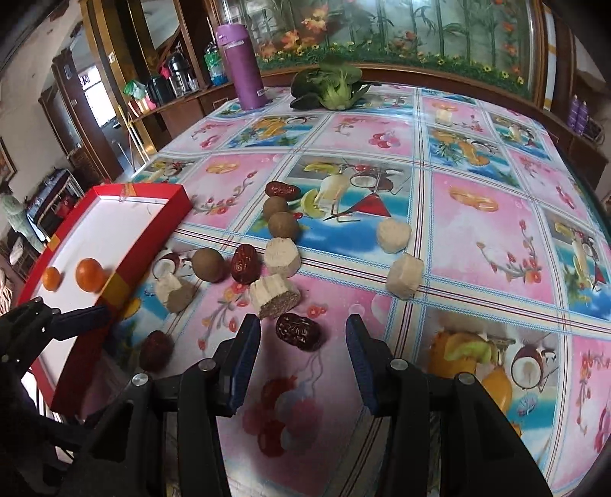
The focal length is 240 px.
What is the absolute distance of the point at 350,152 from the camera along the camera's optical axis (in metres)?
0.245

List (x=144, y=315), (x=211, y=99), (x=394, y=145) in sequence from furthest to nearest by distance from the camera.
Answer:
(x=211, y=99)
(x=394, y=145)
(x=144, y=315)

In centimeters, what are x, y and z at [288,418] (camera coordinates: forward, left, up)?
(10.3, 0.7, -8.3)

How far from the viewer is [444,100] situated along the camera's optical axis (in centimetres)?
33.3

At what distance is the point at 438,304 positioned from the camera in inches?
5.00

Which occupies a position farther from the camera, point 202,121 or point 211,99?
point 211,99

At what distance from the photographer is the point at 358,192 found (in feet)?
0.657

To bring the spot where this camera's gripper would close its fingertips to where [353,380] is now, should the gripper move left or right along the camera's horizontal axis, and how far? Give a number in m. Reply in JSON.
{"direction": "right", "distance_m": 0.025}

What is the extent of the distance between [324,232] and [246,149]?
19.9cm

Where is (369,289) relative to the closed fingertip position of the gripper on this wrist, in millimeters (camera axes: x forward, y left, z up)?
(14, -41, 17)

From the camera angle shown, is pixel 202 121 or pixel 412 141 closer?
pixel 412 141

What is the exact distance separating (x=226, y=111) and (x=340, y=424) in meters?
0.594

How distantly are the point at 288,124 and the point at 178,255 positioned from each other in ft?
0.879

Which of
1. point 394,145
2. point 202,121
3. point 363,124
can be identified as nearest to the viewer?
point 394,145

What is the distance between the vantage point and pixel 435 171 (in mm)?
205

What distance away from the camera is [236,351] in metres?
0.087

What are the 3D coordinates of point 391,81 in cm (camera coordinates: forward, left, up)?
(85.6, -44.0, 87.6)

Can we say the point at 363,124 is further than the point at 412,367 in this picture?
Yes

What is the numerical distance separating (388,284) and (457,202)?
117mm

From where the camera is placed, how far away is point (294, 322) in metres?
0.122

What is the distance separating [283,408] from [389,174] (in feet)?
0.705

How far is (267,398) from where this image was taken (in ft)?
0.364

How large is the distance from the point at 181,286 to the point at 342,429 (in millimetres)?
130

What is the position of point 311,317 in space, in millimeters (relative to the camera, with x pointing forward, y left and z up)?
(138, -5, -35)

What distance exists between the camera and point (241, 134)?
1.113ft

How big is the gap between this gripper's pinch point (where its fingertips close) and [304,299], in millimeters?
20

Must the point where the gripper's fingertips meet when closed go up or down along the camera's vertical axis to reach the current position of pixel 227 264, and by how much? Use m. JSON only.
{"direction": "up", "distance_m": 0.032}
